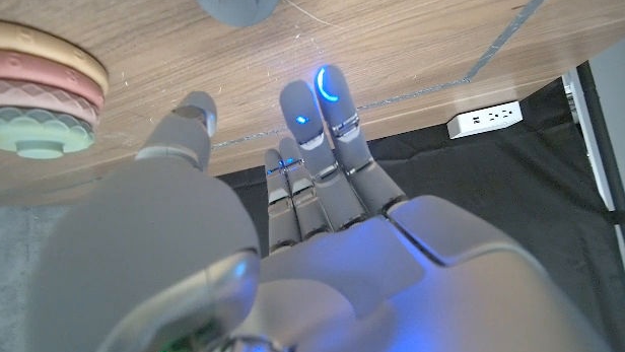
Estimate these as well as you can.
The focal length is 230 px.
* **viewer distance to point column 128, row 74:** 23.2 cm
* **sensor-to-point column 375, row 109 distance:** 44.0 cm
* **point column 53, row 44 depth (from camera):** 17.5 cm
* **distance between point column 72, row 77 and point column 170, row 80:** 8.2 cm
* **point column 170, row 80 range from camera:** 25.3 cm
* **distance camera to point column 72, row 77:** 18.4 cm
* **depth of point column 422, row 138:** 64.3 cm
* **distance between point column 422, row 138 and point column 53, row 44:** 69.0 cm
